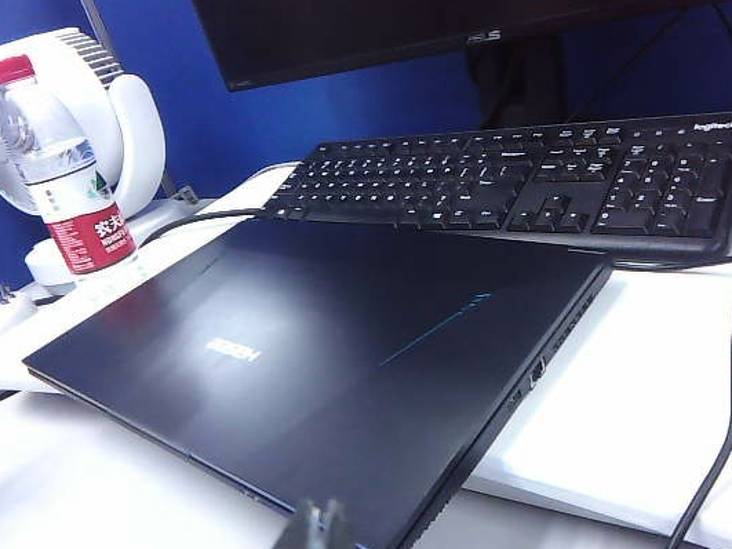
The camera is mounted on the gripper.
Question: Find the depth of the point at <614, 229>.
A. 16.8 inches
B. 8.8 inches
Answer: A. 16.8 inches

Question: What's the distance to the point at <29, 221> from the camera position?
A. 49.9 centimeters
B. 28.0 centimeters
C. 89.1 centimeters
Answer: C. 89.1 centimeters

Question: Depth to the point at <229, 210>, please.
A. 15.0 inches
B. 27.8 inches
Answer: B. 27.8 inches

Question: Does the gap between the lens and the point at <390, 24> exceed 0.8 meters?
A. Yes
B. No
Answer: B. No

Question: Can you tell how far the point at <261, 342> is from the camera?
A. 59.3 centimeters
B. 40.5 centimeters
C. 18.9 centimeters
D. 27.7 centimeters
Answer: B. 40.5 centimeters

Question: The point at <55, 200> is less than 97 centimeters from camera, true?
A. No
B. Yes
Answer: B. Yes

